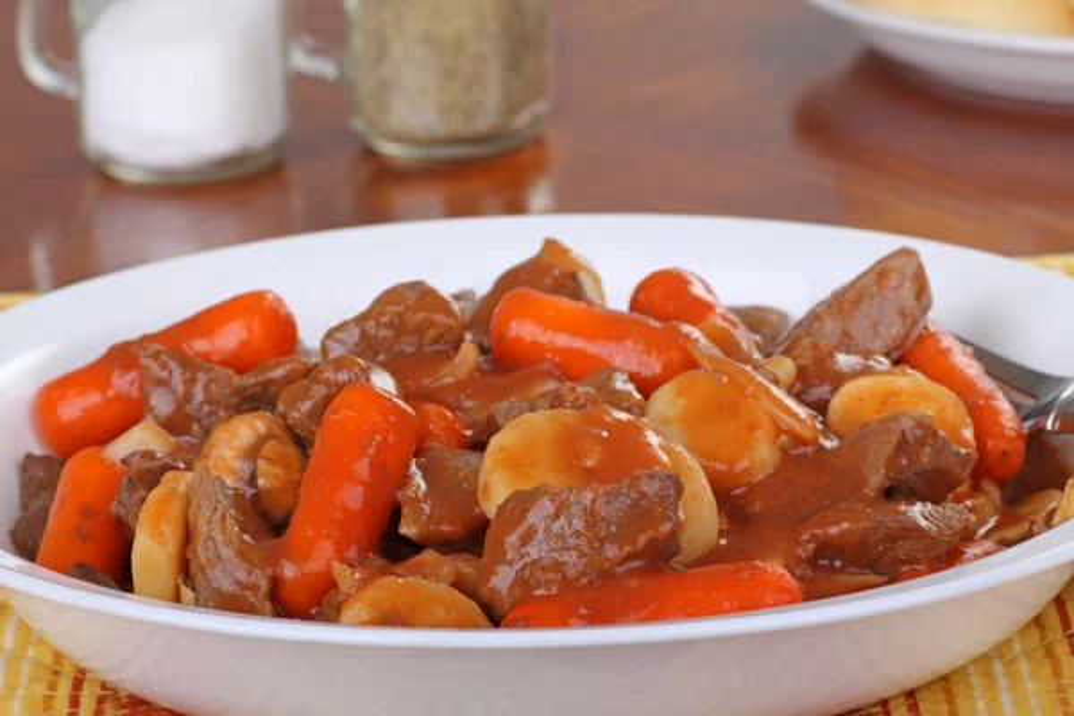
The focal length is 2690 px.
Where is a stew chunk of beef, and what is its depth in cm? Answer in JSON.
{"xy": [865, 469], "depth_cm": 51.5}
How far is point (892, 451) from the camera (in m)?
0.510
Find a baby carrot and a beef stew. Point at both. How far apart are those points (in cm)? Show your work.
Baby carrot: at (663, 595), depth ≈ 47.2 cm
Beef stew: at (541, 455), depth ≈ 49.9 cm
Gap in the image plane ≈ 3.2 cm
Depth gap = 49.9 − 47.2 = 2.7 cm
Total distance = √(gap in the image plane² + depth gap²) = √(3.2² + 2.7²) = 4.2 cm
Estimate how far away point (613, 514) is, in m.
0.479
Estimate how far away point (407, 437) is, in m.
0.521
